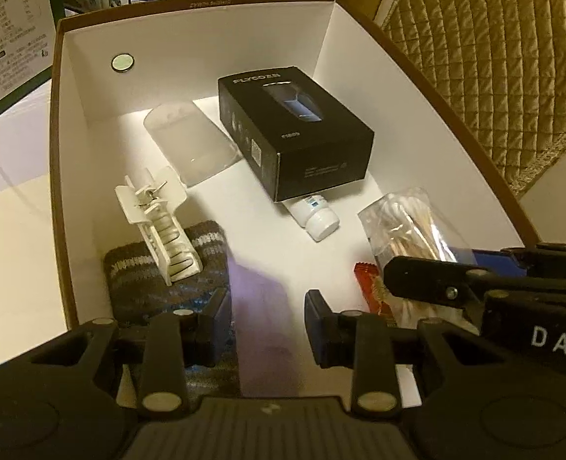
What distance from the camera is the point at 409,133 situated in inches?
10.48

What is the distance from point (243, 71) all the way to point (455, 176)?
0.214m

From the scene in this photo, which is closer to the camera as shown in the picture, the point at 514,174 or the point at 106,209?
the point at 106,209

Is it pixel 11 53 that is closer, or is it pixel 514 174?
pixel 11 53

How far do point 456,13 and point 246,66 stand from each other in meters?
0.429

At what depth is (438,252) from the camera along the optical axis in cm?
15.5

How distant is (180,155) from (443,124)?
211 mm

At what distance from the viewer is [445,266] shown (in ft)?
0.431

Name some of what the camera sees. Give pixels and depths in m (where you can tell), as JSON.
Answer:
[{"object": "red sachet", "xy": [374, 288]}, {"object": "quilted chair", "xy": [502, 42], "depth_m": 0.448}, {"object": "black carton", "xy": [293, 132], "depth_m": 0.243}, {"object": "white hair clip", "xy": [156, 224], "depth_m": 0.223}, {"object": "small white bottle", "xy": [317, 214], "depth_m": 0.272}, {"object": "brown box", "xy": [73, 141]}]

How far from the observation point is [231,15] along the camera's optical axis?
0.263 metres

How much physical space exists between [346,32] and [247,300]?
0.243 meters

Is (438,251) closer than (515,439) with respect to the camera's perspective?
No

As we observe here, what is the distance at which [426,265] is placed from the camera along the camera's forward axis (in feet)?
0.449

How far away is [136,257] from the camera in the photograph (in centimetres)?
22.9

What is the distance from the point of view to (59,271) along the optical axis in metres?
0.126

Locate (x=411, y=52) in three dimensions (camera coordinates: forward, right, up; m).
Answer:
(0.600, 0.244, 0.328)

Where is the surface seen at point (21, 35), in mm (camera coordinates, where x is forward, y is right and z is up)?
(252, -254, 185)

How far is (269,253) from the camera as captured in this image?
0.276m
